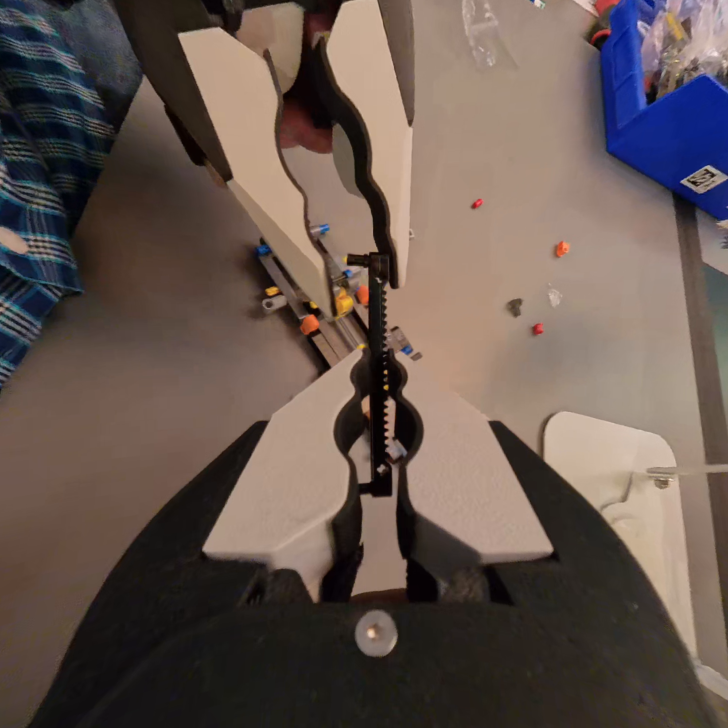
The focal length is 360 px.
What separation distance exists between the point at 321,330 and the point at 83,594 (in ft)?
0.61

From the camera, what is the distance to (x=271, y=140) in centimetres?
13.5

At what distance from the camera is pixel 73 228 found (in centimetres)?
22.6

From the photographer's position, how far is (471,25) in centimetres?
40.5

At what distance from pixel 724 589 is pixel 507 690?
18.34 inches

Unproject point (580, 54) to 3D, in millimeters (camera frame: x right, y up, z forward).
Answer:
(286, 402, 482)

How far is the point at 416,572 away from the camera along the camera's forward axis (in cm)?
22.4

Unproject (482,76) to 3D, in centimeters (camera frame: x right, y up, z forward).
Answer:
(12.8, 30.4, 39.6)

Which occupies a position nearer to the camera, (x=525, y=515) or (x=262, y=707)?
(x=262, y=707)

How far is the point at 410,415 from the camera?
98mm

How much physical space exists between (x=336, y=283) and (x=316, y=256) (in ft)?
0.30

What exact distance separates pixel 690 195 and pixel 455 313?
44.1cm

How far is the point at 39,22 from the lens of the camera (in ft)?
0.79

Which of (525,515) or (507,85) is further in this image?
(507,85)

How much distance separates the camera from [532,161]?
388 millimetres

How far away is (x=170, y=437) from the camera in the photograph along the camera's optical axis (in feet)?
0.68

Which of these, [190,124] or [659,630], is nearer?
[659,630]

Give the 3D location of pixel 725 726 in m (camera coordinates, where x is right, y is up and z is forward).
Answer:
(0.313, -0.314, 0.274)

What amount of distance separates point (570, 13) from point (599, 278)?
438 mm

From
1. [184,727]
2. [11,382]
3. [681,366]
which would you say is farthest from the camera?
[681,366]

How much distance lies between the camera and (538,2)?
500 millimetres

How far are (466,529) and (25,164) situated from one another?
22.7 centimetres

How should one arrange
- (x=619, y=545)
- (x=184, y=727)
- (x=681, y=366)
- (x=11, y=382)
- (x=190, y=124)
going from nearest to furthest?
(x=184, y=727), (x=619, y=545), (x=190, y=124), (x=11, y=382), (x=681, y=366)
